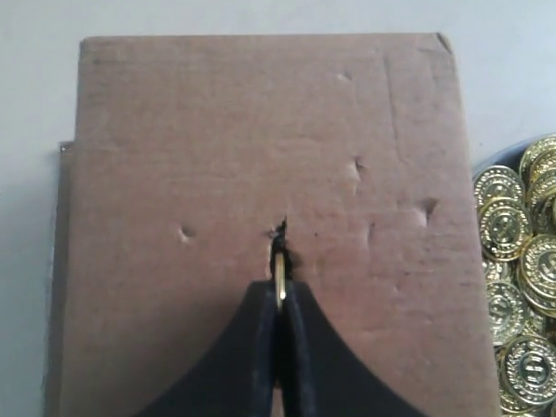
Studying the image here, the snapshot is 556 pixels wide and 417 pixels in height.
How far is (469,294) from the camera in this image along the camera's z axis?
0.147 m

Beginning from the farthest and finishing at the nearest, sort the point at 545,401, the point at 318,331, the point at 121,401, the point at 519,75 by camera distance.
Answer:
the point at 519,75, the point at 545,401, the point at 121,401, the point at 318,331

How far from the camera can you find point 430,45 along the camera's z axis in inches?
6.43

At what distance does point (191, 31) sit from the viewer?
27.7 centimetres

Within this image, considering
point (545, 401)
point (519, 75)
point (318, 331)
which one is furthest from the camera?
point (519, 75)

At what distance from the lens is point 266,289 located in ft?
0.361

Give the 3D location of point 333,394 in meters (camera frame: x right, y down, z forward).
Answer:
(0.008, 0.028, 0.070)

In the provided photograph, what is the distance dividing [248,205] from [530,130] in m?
0.202

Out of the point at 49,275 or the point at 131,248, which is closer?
the point at 131,248

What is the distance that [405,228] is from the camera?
15.1cm

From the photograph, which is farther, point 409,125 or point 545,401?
point 545,401

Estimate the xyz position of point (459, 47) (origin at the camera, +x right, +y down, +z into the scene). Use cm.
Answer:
(11.1, -9.8, 27.8)

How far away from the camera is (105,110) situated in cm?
15.5

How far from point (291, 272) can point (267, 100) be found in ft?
0.193

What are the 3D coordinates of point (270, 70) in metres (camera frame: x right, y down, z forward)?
(-0.003, -0.048, 0.159)

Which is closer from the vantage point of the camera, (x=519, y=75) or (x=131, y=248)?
(x=131, y=248)

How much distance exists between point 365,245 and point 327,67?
6.3 centimetres

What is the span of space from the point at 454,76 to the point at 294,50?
0.188 ft

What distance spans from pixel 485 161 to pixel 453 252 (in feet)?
0.397

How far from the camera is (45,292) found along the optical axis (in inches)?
9.82

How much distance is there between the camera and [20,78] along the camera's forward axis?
27.0cm

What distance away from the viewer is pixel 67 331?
0.469 feet

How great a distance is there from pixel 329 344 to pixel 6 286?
226mm
